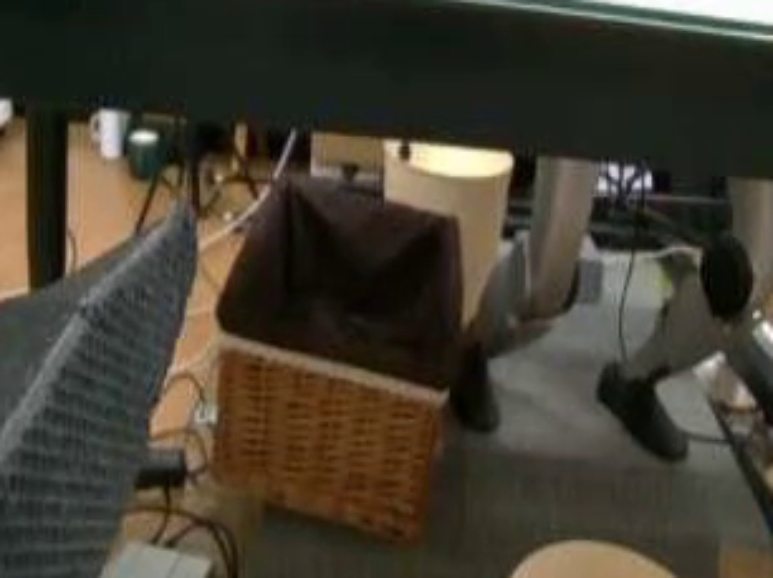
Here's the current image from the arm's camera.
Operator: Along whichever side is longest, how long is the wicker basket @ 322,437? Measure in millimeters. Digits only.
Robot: 288
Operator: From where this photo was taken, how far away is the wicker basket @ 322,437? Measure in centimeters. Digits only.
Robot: 108.7
